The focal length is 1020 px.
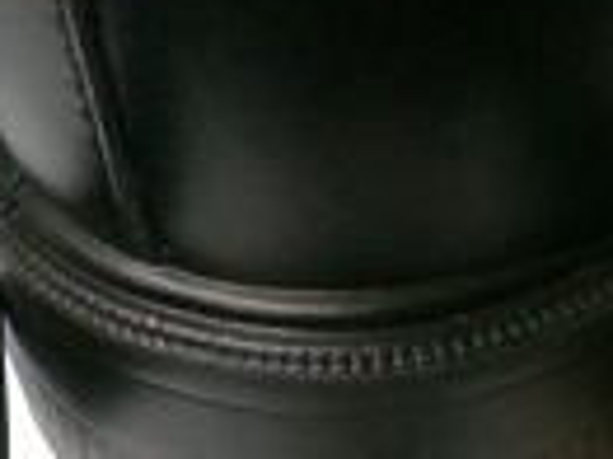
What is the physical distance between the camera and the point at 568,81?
6.8cm

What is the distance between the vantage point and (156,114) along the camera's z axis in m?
0.067

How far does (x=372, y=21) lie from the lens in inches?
2.67

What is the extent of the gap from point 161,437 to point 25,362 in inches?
0.67

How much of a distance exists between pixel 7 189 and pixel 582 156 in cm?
4.7

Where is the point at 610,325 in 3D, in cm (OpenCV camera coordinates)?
(2.3, 0.7, 7.8)

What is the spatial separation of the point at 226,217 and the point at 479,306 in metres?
0.020

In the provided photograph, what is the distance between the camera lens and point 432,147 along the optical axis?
0.216 feet

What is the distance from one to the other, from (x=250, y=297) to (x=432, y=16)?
2.4 centimetres

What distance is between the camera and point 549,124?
6.6 cm

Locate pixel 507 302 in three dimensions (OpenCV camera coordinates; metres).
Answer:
(0.015, 0.005, 0.076)

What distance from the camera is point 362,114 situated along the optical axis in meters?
0.064

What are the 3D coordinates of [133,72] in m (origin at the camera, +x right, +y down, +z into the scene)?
(-0.011, -0.010, 0.065)

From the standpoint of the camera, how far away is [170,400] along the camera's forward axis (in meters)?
0.079

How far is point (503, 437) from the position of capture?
81 millimetres

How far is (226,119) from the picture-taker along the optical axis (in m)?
0.065

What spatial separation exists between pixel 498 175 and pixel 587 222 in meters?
0.010
